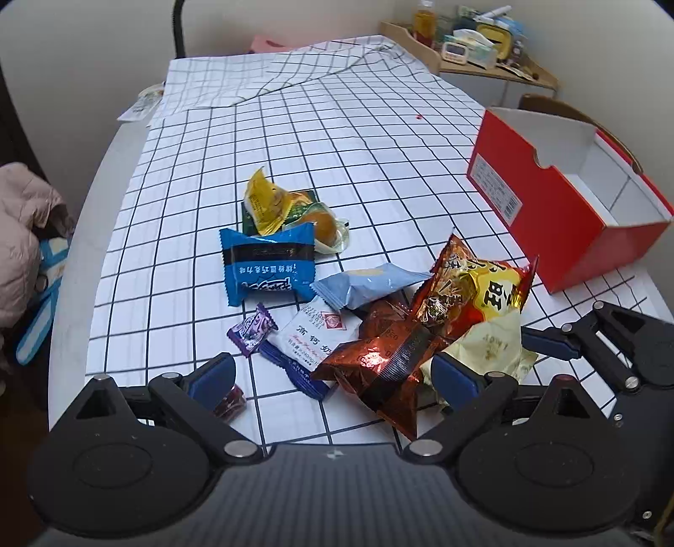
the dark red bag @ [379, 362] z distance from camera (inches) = 7.1
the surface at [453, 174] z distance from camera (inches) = 15.5
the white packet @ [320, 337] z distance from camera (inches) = 9.2
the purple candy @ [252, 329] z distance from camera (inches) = 9.6
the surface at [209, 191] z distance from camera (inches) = 14.2
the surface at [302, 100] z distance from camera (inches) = 20.7
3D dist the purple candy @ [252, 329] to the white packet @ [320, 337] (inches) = 2.2
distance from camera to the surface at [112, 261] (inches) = 11.6
